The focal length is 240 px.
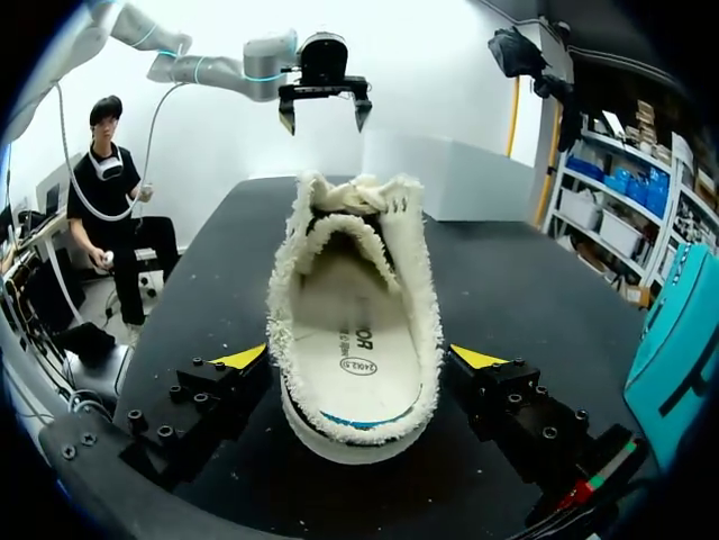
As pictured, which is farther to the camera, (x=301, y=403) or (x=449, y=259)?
(x=449, y=259)

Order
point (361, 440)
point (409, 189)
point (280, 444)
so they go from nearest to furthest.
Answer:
point (361, 440) → point (280, 444) → point (409, 189)

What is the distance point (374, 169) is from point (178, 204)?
1.408m

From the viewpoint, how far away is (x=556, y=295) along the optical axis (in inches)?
8.56

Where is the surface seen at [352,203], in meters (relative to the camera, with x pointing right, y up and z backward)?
(-0.006, 0.054, -0.196)

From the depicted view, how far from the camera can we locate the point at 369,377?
97 millimetres

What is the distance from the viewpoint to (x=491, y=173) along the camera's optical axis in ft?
1.215

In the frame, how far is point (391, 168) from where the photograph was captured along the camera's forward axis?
50.6 cm

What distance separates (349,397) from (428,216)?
366 mm

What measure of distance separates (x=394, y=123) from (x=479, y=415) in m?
1.575

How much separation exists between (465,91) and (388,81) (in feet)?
1.840

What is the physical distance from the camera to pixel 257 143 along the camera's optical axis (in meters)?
1.145

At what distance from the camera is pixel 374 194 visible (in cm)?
18.2

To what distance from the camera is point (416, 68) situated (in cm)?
109.3

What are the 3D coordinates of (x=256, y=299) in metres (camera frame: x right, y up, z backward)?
(-0.083, -0.027, -0.179)

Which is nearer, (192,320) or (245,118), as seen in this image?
(192,320)

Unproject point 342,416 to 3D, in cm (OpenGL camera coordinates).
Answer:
(-0.6, -5.5, -7.5)

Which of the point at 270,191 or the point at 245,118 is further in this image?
the point at 245,118

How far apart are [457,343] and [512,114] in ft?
4.921

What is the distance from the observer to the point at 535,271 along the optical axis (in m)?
0.264

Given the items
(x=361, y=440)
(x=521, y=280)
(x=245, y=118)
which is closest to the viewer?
(x=361, y=440)

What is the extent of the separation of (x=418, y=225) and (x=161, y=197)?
177.0 centimetres

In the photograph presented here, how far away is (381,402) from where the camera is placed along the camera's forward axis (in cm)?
8.4
